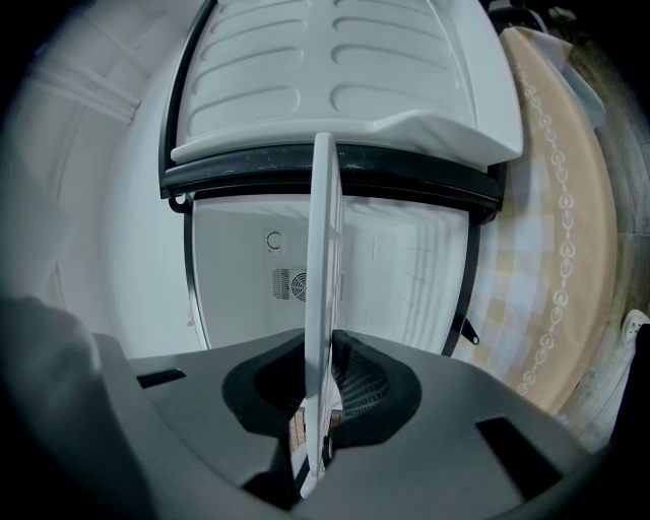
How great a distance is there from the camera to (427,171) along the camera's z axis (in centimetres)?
12.2

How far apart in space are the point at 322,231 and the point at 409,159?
12.0cm

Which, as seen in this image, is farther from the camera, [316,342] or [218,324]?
[218,324]

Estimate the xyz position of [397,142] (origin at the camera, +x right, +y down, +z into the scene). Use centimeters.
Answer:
(6.6, -10.7, 11.7)

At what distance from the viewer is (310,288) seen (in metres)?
0.08

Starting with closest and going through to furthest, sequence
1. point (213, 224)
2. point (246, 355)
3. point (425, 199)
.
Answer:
1. point (246, 355)
2. point (425, 199)
3. point (213, 224)

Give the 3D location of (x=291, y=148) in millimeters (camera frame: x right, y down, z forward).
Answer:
(-32, -98, 121)

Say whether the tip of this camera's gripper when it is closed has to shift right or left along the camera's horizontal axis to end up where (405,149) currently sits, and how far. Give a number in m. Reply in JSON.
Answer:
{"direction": "right", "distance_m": 0.083}

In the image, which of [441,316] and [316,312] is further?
[441,316]

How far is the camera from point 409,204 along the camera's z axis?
18.2cm

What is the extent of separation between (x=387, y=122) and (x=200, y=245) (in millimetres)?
292

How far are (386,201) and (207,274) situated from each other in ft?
0.99

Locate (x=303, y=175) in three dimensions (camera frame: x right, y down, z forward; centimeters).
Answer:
(-2.3, -7.8, 13.6)

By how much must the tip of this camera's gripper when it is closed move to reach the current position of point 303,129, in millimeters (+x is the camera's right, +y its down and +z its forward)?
(-14, -163, 3)

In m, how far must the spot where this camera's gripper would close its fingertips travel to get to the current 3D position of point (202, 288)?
0.23

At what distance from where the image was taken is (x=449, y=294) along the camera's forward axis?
0.649 ft

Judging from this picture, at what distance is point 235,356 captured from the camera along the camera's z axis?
6.2cm

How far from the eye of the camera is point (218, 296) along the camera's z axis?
0.829ft

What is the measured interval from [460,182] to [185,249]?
39.0 centimetres

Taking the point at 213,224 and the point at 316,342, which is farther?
the point at 213,224

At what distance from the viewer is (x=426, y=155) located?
119mm

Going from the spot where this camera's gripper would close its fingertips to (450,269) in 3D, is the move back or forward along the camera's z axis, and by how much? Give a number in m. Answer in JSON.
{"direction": "forward", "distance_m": 0.087}

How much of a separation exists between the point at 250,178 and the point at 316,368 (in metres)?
0.17

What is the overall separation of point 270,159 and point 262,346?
14.9cm

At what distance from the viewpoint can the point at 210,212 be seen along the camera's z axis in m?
0.21

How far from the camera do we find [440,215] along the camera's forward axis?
18.2 centimetres

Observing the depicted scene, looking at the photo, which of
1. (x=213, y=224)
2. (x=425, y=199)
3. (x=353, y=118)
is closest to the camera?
(x=353, y=118)
